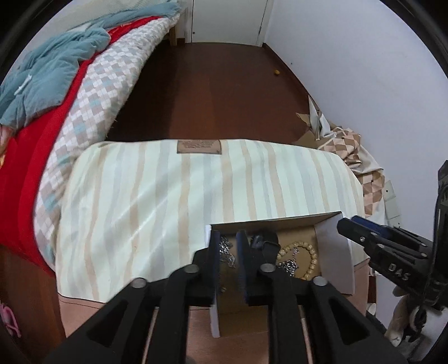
Using depth, how far is the open white box near (333, 245) from the striped cloth near (167, 196), in centimeters? Digits only.
24.8
Guess how far the striped cloth near (167, 196) is from the lens. Answer in centimeters. Digits only.
23.6
Please tell me the depth of point (291, 141) as seen from the camera. Answer in centimeters. Digits only.
93.4
9 cm: is point (298, 298) farther than that from the camera?
nope
Is point (247, 92) farther from the camera than the open white box near (333, 245)?
yep
